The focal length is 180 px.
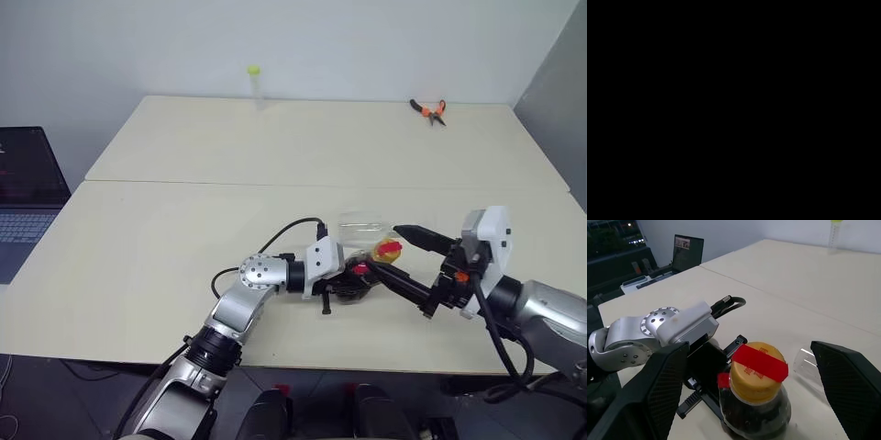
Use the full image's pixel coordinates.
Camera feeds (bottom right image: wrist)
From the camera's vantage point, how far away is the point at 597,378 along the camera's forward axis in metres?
0.25

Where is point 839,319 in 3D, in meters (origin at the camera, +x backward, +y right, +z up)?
(-0.372, 0.226, 0.021)

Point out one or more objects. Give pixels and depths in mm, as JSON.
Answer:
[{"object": "red label strip", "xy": [761, 362], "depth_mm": 99}]

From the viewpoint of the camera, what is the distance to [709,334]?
0.16m

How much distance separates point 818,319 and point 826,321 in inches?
0.63

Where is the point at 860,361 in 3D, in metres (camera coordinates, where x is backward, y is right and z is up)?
(-0.070, 0.051, -0.013)

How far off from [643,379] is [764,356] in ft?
0.20

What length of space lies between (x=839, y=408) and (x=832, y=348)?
2.6 cm

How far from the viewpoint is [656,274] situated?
44.13 inches

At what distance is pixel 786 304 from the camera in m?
0.44

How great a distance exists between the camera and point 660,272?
1134 millimetres

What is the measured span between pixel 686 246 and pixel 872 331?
107.0 cm

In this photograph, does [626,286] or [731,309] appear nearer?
[731,309]

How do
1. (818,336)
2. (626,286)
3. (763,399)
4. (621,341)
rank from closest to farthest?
(763,399)
(621,341)
(818,336)
(626,286)

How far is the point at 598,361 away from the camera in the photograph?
8.97 inches

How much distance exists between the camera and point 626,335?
22.5 centimetres

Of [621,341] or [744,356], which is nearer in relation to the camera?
[744,356]

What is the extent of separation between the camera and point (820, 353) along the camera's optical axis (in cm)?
9.4
